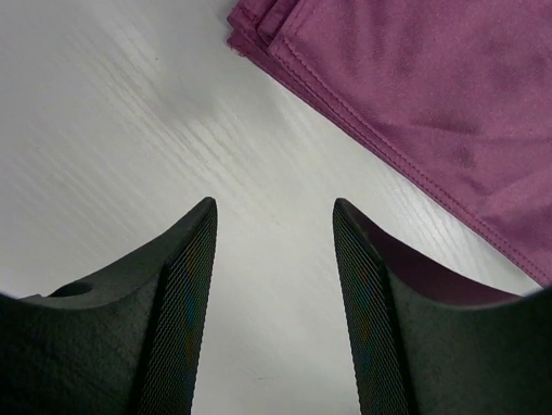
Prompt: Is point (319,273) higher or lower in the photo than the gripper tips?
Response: Lower.

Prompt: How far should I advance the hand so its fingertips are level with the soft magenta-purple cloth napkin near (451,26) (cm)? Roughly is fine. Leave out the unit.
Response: 7

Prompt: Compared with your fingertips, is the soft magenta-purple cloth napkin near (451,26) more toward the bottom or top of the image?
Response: Top.

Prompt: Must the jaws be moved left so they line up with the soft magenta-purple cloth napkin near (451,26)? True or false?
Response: False.

